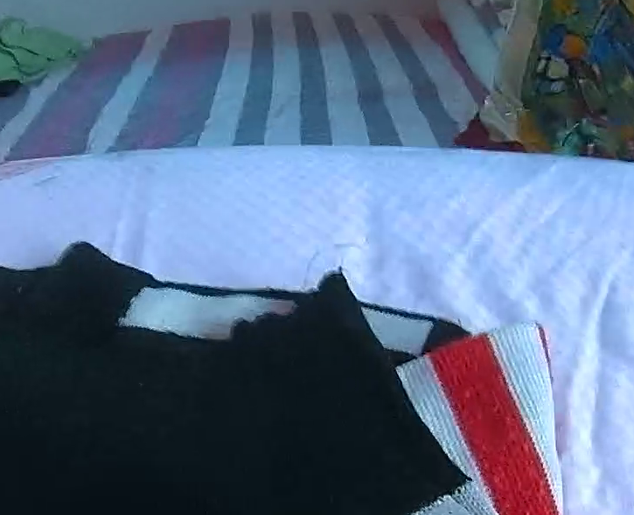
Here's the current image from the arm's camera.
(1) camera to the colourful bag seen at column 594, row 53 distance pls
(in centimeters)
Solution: 101.5cm or so.
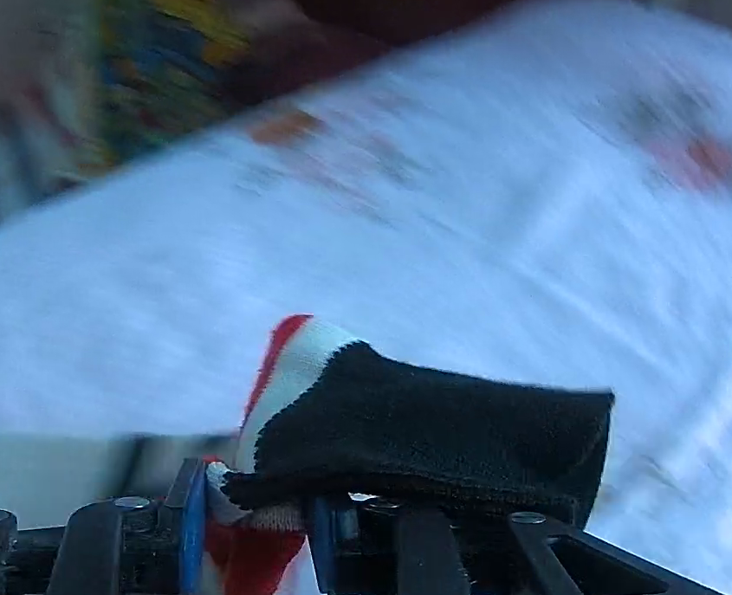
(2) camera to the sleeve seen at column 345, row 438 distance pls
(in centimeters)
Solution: 11.2cm or so.
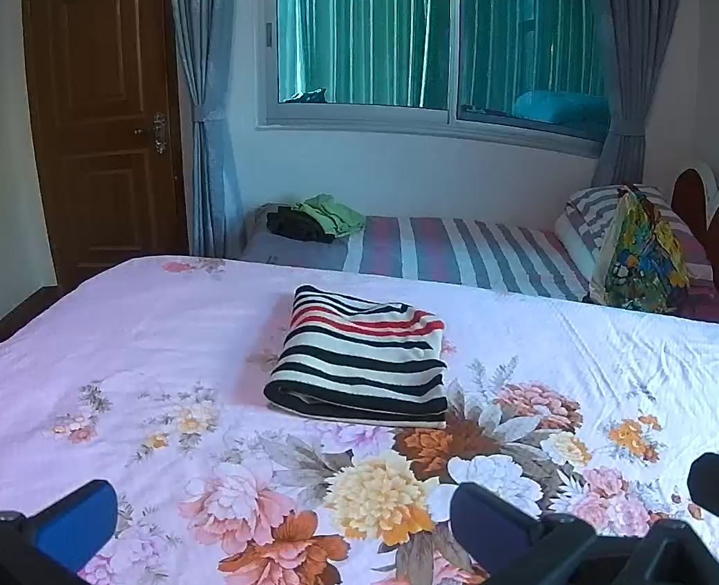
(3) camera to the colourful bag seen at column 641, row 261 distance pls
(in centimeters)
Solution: 162.8cm or so.
